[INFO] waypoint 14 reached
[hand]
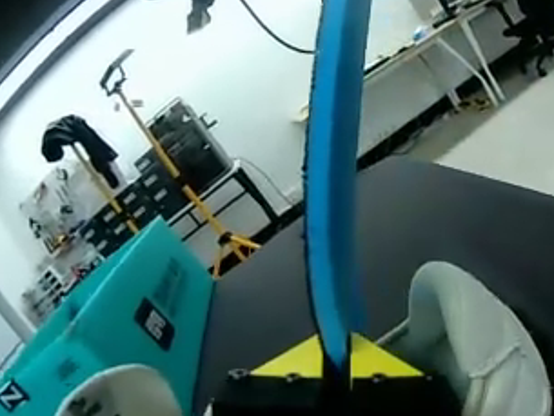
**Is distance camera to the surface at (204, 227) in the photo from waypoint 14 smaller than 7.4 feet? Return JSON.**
{"estimate": false}

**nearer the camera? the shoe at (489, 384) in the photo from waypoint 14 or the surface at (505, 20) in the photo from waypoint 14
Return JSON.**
{"estimate": "shoe at (489, 384) in the photo from waypoint 14"}

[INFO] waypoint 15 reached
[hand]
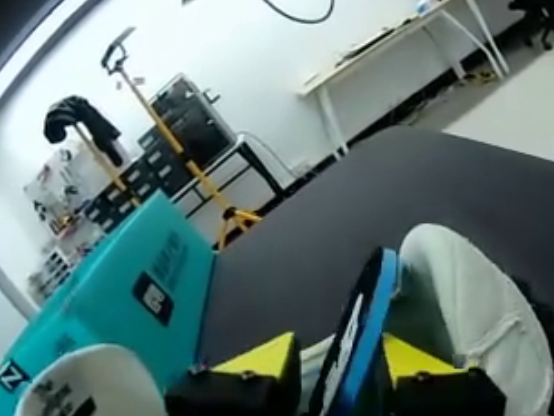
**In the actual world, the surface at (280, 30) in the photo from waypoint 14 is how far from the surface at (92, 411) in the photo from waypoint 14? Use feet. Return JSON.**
{"estimate_ft": 10.4}

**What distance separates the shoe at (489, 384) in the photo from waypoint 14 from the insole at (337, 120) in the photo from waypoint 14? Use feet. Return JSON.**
{"estimate_ft": 0.3}

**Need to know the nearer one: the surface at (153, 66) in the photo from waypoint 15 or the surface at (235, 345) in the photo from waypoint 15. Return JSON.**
{"estimate": "surface at (235, 345) in the photo from waypoint 15"}

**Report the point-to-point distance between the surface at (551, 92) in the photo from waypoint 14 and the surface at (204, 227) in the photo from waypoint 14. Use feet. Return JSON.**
{"estimate_ft": 9.7}

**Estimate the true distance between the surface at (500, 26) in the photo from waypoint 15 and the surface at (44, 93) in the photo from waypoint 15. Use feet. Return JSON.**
{"estimate_ft": 13.8}

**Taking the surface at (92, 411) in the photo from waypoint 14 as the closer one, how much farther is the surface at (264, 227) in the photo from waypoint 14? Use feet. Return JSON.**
{"estimate_ft": 10.5}

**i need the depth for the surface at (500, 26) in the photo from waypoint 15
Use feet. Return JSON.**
{"estimate_ft": 9.1}

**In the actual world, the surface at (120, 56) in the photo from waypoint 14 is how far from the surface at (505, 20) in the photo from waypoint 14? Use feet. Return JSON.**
{"estimate_ft": 9.8}

